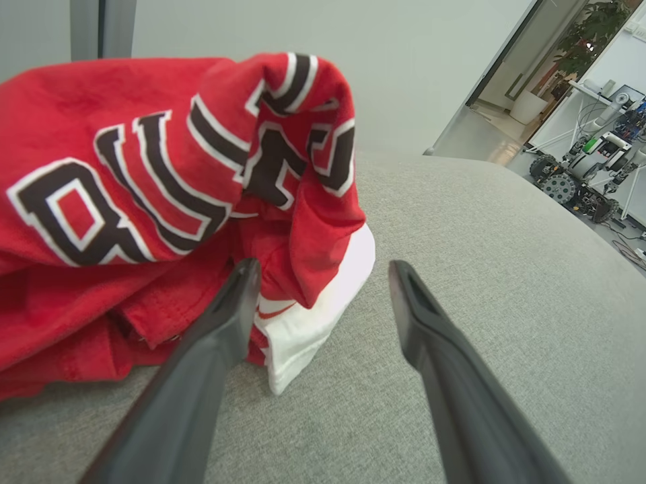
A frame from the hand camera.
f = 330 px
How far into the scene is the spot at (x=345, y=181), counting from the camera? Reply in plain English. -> I'd estimate 108 mm.
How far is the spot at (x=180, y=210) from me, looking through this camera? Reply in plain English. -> It's roughly 101 mm from the lens.
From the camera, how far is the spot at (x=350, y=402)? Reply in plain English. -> Looks like 187 mm.
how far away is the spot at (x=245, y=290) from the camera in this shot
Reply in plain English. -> Around 96 mm.
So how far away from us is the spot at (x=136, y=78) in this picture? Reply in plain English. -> It's about 107 mm away.
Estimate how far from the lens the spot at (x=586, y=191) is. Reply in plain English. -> About 2187 mm.
